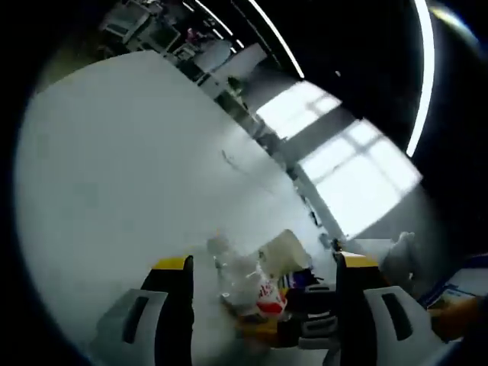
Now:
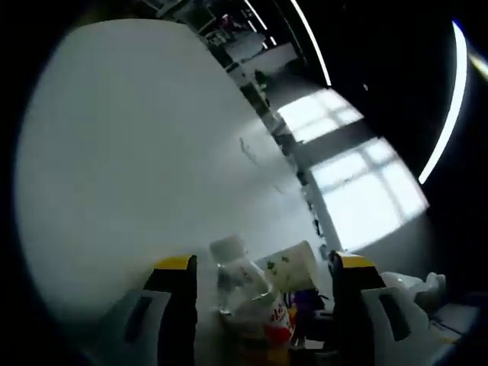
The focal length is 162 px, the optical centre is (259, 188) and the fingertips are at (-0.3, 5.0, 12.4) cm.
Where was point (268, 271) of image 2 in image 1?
[259, 259]
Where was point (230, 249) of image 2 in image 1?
[218, 245]
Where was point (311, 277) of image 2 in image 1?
[298, 260]
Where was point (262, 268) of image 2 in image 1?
[255, 257]
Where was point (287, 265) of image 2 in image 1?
[274, 252]
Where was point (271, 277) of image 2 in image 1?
[262, 263]
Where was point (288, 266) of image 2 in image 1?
[277, 253]
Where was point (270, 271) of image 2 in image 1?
[261, 258]
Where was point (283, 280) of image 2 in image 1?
[273, 265]
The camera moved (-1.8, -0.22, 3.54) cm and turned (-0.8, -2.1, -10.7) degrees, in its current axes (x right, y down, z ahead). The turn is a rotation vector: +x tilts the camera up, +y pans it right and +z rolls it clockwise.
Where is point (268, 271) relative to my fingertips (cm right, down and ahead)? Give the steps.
In image 1: (259, 259)
Lens distortion: too large to triangulate
Estimated depth ≈ 17.3 cm
Right of the camera ≈ 1.0 cm
Down from the camera ≈ 9.9 cm
Offset = (right, down, depth) − fingertips = (1.0, 9.9, 17.3) − (-0.3, 5.0, 12.4) = (1.3, 4.9, 4.9) cm
Between the fingers? no
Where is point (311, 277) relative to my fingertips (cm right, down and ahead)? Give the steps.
In image 1: (298, 260)
Lens distortion: too large to triangulate
Estimated depth ≈ 15.3 cm
Right of the camera ≈ 5.7 cm
Down from the camera ≈ 9.9 cm
Offset = (right, down, depth) − fingertips = (5.7, 9.9, 15.3) − (-0.3, 5.0, 12.4) = (6.0, 4.9, 2.9) cm
Between the fingers? no
